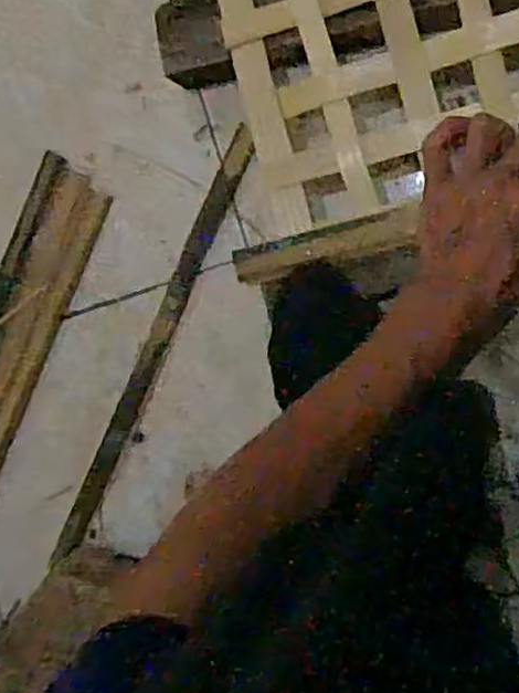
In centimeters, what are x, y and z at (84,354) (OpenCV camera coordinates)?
(-13.5, 0.3, 63.3)

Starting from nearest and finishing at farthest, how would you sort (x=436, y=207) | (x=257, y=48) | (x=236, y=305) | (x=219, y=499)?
(x=219, y=499), (x=436, y=207), (x=257, y=48), (x=236, y=305)

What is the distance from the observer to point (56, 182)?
626 mm

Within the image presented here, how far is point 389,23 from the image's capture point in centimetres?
48.7

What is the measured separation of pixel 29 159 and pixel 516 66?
40.9 centimetres

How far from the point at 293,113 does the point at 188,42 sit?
9.8 centimetres

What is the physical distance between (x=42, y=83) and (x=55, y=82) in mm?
11

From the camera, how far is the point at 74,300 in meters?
0.638

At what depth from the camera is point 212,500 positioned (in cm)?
40.7

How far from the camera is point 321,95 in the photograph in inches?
19.91

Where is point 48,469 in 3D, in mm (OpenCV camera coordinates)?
(-167, 96, 658)

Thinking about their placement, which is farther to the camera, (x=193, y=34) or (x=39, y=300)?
(x=39, y=300)

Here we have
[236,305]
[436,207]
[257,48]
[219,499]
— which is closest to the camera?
[219,499]

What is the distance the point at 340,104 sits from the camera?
0.504 m

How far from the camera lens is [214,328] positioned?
2.011ft

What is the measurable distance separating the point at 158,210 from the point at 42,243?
97mm

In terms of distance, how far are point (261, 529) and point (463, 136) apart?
265 mm

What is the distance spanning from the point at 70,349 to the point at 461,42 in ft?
1.261

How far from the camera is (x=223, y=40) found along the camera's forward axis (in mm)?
523

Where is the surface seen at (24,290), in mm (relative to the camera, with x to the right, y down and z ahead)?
(-184, -48, 640)

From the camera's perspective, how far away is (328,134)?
50.7 cm

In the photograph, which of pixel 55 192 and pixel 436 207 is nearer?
pixel 436 207

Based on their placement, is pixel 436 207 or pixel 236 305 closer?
pixel 436 207
